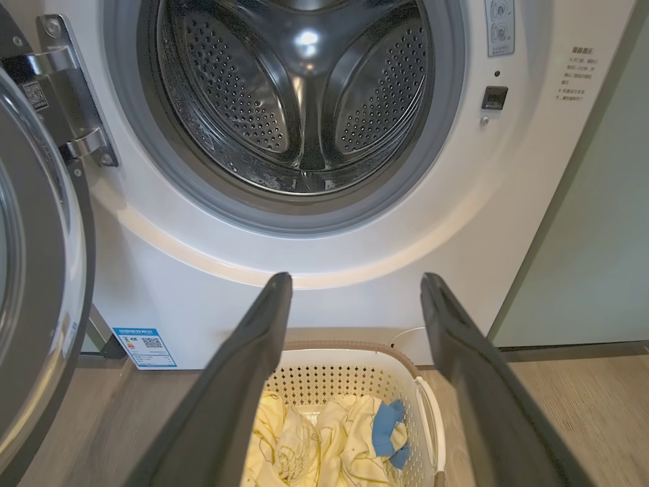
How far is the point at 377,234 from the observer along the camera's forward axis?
419 mm

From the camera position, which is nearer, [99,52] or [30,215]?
[30,215]

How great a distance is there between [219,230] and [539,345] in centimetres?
55.2

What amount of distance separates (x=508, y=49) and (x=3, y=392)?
0.472 metres

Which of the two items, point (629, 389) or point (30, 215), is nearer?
point (30, 215)

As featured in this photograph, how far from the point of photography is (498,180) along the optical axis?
0.347 m

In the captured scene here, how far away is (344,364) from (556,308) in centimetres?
33.9

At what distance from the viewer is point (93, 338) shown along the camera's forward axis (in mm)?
563

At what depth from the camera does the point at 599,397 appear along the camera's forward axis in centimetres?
54.7

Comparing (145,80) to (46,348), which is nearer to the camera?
(46,348)

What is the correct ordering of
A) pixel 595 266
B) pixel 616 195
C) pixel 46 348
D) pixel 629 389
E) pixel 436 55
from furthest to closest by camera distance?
pixel 629 389 > pixel 595 266 > pixel 616 195 > pixel 436 55 > pixel 46 348

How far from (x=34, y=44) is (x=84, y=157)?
103 mm

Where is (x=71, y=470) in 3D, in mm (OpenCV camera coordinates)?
(-378, 339, 512)

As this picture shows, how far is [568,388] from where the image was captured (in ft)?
1.856

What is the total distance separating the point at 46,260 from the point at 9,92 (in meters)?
0.110

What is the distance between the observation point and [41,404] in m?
0.211

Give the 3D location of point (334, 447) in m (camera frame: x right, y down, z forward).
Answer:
(0.013, 0.262, 0.428)

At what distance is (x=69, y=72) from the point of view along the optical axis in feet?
0.983

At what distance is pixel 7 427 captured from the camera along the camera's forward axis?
0.655 ft

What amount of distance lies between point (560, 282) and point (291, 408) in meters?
0.432

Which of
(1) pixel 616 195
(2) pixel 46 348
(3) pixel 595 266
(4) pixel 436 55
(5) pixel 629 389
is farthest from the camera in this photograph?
(5) pixel 629 389

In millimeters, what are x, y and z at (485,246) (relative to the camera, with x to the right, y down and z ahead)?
(204, 5, 404)

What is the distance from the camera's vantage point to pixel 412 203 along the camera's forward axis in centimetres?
38.8
